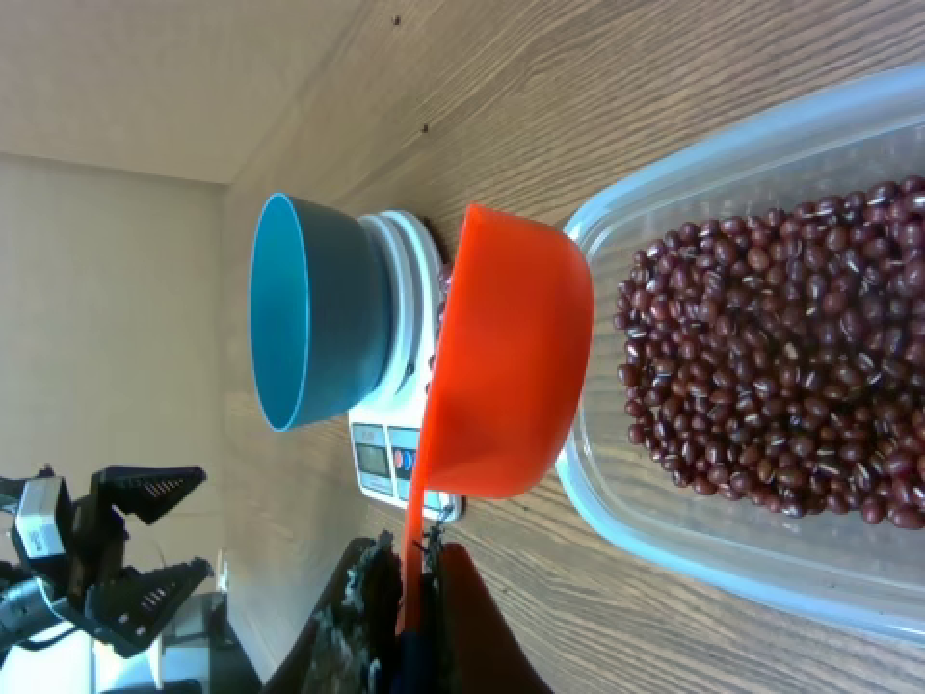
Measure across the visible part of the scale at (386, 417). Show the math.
Real size ≈ 22.0 cm
Edge pixels: (385, 503), (402, 212)
Apparent size = √((402 − 385)² + (503 − 212)²) = 291 px
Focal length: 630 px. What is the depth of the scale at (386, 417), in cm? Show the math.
Distance = focal length × real size / apparent size = 630 × 22.0 / 291 = 47.6 cm
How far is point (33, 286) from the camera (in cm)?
102.5
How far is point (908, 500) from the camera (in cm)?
16.1
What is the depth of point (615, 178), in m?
0.29
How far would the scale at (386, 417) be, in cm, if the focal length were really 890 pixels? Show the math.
Distance = focal length × real size / apparent size = 890 × 22.0 / 291 = 67.3 cm
